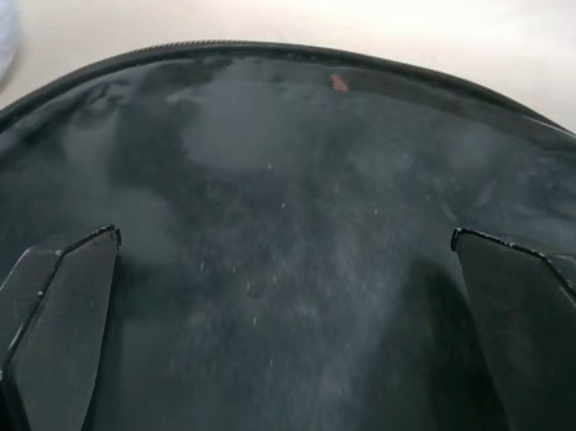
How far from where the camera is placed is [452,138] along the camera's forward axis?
0.459ft

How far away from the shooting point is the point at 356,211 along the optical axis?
0.121 m

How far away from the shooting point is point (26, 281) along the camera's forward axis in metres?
0.071

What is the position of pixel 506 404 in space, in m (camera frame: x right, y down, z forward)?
(0.036, 0.031, 0.087)

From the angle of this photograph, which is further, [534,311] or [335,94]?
[335,94]

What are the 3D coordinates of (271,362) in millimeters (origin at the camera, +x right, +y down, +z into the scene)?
(-3, 29, 102)

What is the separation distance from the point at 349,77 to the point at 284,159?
0.039 m

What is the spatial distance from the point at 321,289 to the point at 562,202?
65 millimetres

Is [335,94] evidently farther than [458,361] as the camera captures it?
Yes

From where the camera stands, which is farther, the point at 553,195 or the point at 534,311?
the point at 553,195

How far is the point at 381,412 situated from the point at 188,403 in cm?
3.6

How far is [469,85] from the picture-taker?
15.3cm

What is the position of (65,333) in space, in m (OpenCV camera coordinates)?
(-0.034, 0.018, 0.076)

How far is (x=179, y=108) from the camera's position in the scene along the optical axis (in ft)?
0.457

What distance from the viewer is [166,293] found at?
0.109 metres

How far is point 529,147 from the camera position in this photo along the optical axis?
0.448 ft

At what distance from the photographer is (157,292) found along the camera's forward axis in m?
0.109

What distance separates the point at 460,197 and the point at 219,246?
0.203 ft

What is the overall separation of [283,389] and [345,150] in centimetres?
6.4

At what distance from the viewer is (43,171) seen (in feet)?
0.401

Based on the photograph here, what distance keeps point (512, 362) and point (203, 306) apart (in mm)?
58
